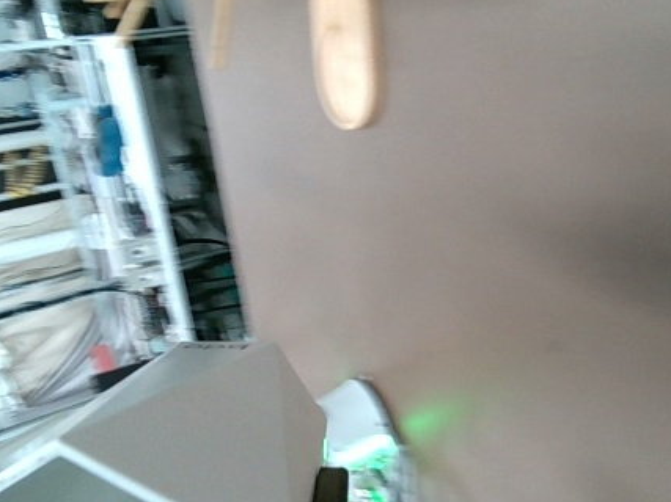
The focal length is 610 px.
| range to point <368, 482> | 95 cm |
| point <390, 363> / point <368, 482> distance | 20 cm |
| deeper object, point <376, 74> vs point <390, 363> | point <390, 363> |
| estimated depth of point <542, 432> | 63 cm |
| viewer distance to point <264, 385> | 16 cm |
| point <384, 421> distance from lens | 98 cm |
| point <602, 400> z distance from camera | 54 cm |
